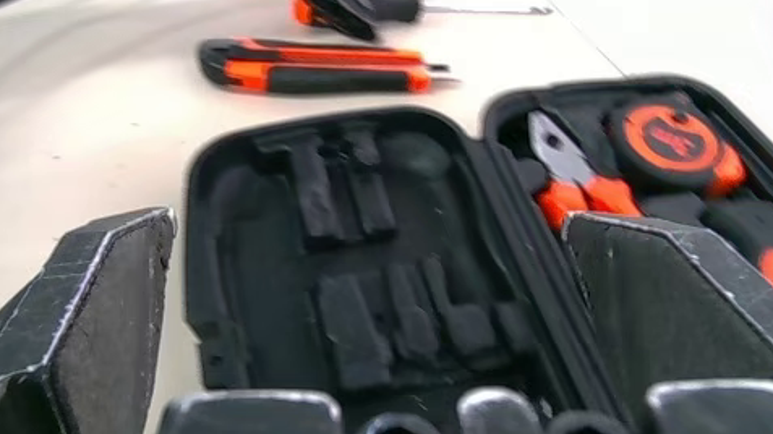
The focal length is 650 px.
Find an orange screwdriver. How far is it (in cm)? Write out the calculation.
Position in the image: (242, 63)
Endpoints: (200, 62), (448, 77)
Size in pixels = √((448 - 200)² + (77 - 62)²) = 248 px
Physical size ≈ 14.8 cm
Depth = focal length × physical size / size in pixels = 650 × 14.8 / 248 = 38.8 cm
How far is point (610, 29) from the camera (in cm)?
43.3
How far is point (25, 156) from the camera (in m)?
0.35
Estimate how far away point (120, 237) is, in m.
0.08
